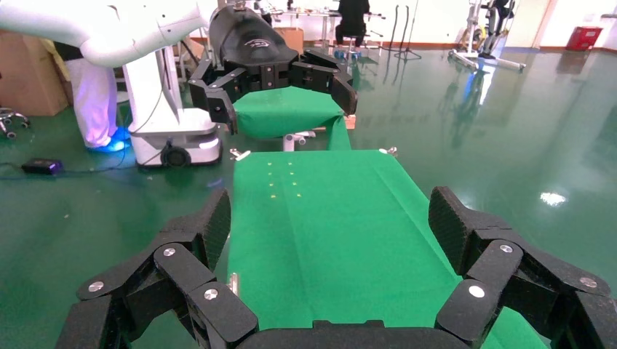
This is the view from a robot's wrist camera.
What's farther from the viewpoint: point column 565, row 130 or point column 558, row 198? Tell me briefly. The more distant is point column 565, row 130.
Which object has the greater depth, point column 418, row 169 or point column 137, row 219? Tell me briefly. The farther one is point column 418, row 169.
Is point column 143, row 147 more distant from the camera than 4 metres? No
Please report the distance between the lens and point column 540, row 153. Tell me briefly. About 2.24 metres.
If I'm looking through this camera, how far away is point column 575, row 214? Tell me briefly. I'd say 1.70 metres.
